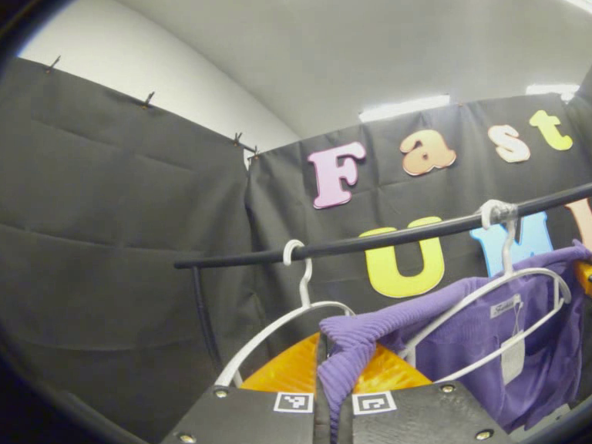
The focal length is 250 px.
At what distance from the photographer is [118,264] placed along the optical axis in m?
0.676

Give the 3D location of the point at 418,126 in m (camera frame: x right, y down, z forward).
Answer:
(0.579, -0.517, 0.997)

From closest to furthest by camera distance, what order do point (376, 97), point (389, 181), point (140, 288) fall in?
point (140, 288) → point (389, 181) → point (376, 97)

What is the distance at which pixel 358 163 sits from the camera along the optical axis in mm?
1090

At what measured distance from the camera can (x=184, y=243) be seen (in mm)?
950

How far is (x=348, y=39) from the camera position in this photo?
154.0 cm

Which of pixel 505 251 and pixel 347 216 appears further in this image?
pixel 347 216

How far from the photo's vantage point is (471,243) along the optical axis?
2.357ft

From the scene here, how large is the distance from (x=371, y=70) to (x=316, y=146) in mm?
1563

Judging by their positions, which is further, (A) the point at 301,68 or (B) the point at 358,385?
(A) the point at 301,68

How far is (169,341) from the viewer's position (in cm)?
73.3

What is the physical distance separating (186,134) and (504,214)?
1290 mm

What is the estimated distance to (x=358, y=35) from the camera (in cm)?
147.5

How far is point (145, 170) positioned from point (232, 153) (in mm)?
605

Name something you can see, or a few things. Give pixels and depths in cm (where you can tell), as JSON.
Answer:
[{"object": "black rail", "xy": [404, 237], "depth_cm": 25.1}, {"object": "white hanger", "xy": [508, 259]}, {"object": "purple ribbed knit garment", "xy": [543, 361]}]

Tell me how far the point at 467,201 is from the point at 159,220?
120.6 centimetres

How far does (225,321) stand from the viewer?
3.188ft

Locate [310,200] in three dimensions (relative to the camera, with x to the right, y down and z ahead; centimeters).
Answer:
(6.5, -11.5, 113.9)
